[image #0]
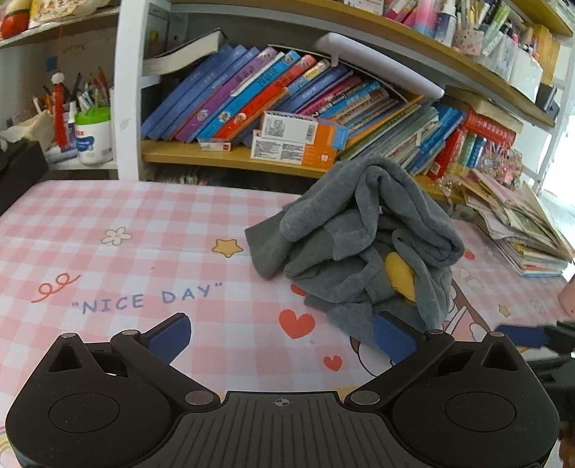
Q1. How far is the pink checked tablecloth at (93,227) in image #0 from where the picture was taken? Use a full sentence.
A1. Measured from the camera, the pink checked tablecloth at (93,227) in image #0 is 29.6 cm away.

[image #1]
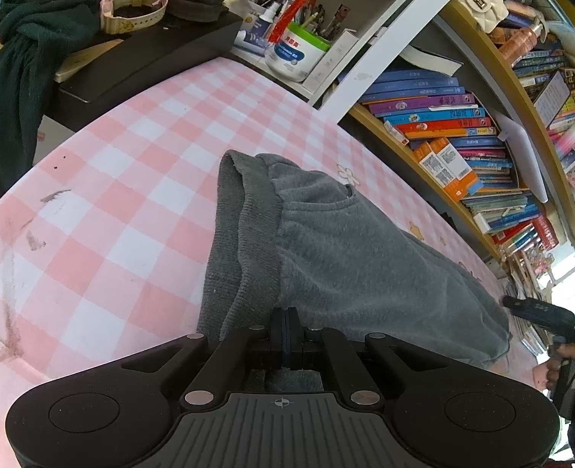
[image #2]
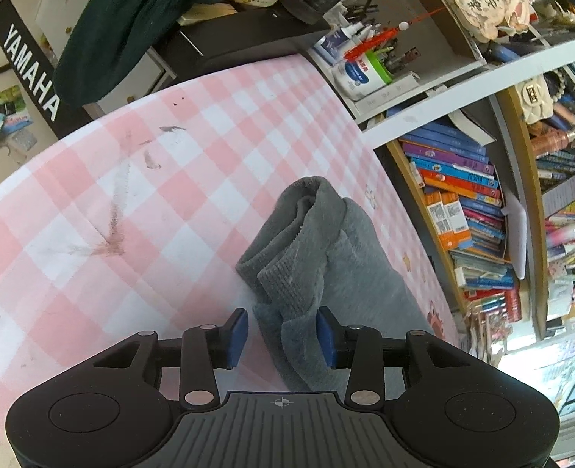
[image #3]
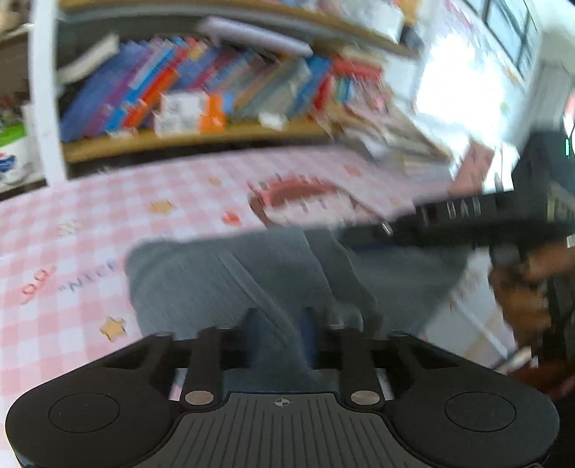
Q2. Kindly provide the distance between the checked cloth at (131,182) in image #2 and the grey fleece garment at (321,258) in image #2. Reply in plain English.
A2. Straight-line distance, the checked cloth at (131,182) in image #2 to the grey fleece garment at (321,258) in image #2: 11.5 cm.

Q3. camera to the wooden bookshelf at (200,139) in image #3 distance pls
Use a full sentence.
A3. The distance between the lens and the wooden bookshelf at (200,139) in image #3 is 51.5 cm.

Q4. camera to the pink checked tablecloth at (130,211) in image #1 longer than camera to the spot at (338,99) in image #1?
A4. no

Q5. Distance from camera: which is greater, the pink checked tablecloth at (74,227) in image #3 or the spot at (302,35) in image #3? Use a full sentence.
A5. Between the pink checked tablecloth at (74,227) in image #3 and the spot at (302,35) in image #3, the object deeper in the scene is the spot at (302,35) in image #3.

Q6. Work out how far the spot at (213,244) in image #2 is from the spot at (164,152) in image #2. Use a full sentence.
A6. Taking depth into account, the spot at (213,244) in image #2 and the spot at (164,152) in image #2 are 6.3 cm apart.

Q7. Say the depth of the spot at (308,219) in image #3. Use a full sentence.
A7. The camera depth at the spot at (308,219) in image #3 is 40.0 cm.

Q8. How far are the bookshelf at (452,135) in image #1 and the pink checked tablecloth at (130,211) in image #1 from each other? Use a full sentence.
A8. From the bookshelf at (452,135) in image #1 to the pink checked tablecloth at (130,211) in image #1 it is 57.7 cm.

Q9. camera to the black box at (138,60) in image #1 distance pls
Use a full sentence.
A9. The depth of the black box at (138,60) in image #1 is 20.3 cm.

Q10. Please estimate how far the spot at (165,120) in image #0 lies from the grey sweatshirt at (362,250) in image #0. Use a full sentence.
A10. The spot at (165,120) in image #0 and the grey sweatshirt at (362,250) in image #0 are 40.3 cm apart.

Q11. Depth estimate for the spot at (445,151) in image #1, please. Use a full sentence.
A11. The spot at (445,151) in image #1 has a depth from the camera of 47.1 cm.

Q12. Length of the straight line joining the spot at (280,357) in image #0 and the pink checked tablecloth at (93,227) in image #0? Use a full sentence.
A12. distance from the spot at (280,357) in image #0 to the pink checked tablecloth at (93,227) in image #0 is roughly 27.4 cm

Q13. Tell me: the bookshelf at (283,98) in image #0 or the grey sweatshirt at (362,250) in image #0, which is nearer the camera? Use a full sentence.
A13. Comparing how far the bookshelf at (283,98) in image #0 and the grey sweatshirt at (362,250) in image #0 are from the camera, the nearer is the grey sweatshirt.

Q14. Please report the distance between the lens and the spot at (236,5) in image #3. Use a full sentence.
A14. The spot at (236,5) in image #3 sits 41.3 cm from the camera.

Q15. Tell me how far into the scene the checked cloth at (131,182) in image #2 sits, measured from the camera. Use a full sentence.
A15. From the lens, the checked cloth at (131,182) in image #2 is about 13.2 cm away.

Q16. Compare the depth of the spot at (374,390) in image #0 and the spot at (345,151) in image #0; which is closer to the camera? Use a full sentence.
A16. In the comparison between the spot at (374,390) in image #0 and the spot at (345,151) in image #0, the closer to the camera is the spot at (374,390) in image #0.

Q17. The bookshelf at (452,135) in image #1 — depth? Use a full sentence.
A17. The bookshelf at (452,135) in image #1 lies at roughly 48.4 cm from the camera.

